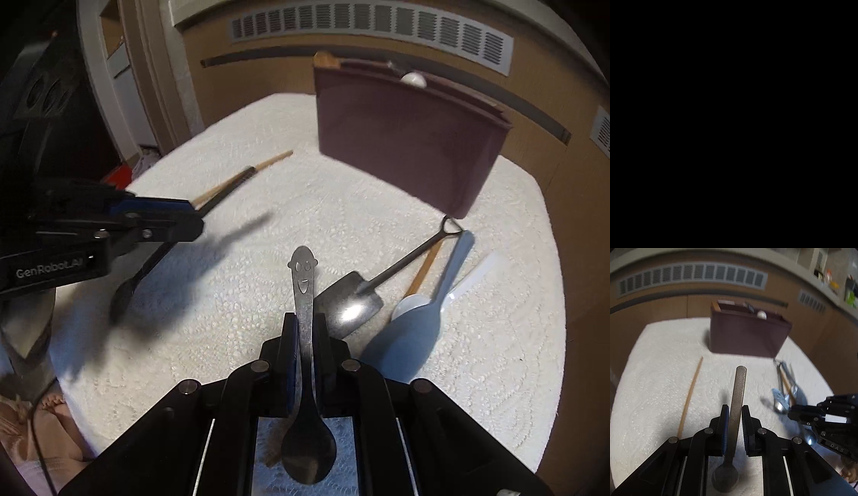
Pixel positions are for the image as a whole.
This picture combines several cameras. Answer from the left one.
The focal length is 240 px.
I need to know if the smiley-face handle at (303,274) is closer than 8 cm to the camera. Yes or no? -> No
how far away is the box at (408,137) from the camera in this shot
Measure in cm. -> About 16.3 cm
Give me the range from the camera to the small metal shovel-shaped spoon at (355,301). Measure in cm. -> About 14.3 cm
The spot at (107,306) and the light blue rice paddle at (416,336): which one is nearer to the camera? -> The light blue rice paddle at (416,336)
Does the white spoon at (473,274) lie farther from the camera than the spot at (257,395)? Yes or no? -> Yes
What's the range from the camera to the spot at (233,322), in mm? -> About 140 mm
